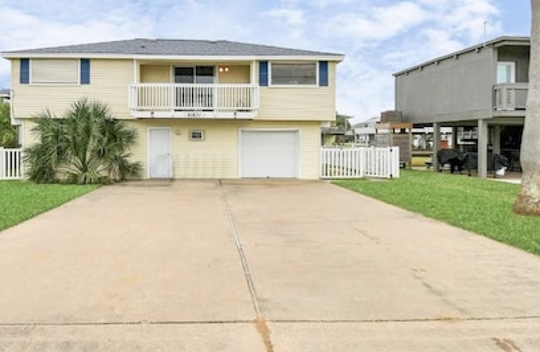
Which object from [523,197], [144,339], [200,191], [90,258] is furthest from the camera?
[200,191]

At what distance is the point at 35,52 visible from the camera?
1377 centimetres

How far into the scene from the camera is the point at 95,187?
12464 millimetres

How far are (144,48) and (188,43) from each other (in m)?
2.75

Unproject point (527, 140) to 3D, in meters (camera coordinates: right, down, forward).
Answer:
(5.39, -0.80, 9.29)

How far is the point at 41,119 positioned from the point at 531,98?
45.8ft

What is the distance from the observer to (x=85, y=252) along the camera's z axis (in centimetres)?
537

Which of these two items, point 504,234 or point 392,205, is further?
point 392,205

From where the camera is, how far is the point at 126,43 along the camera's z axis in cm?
1667

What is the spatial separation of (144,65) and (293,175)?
25.0ft

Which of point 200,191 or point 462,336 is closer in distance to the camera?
point 462,336

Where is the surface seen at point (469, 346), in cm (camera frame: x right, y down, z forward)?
(147, 126, 337)

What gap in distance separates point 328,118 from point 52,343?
45.7ft

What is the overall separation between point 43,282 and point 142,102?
37.6ft

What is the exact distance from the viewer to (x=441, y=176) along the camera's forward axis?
17.7 metres

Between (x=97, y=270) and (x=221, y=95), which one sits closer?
(x=97, y=270)

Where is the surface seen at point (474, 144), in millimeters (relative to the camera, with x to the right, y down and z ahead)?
(11860, -1965, 25388)

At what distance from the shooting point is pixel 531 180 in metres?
9.07

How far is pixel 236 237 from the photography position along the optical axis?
6.49m

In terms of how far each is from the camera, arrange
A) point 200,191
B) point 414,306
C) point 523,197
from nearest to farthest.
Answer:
point 414,306 → point 523,197 → point 200,191

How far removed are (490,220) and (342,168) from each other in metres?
8.80

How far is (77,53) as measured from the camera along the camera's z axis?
14.1m

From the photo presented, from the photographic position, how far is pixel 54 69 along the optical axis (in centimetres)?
1414
